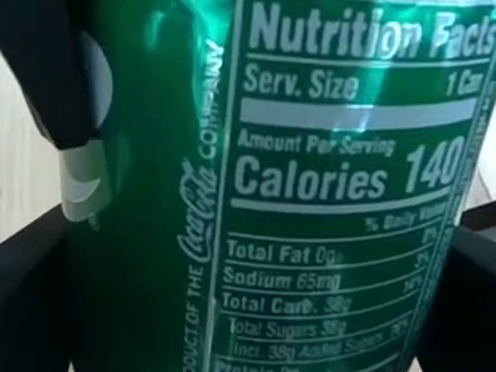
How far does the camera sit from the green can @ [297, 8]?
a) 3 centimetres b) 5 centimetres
b) 5 centimetres
